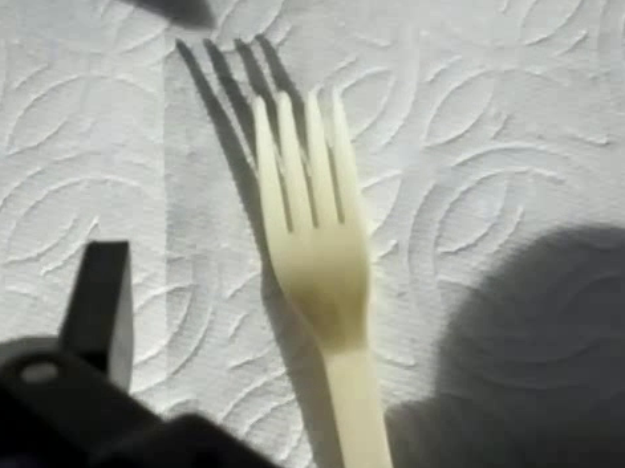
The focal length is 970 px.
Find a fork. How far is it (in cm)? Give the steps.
Location: (309, 183)
Opposite edges: (287, 298), (368, 286)
Span in pixels = sqrt((368 - 287)^2 + (298 - 286)^2) = 82 px
True span ≈ 1.9 cm
Distance = focal length * true span / span in pixels = 970 * 1.9 / 82 = 22.5 cm
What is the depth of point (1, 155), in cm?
24.0
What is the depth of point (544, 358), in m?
0.227
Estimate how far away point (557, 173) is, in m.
0.237
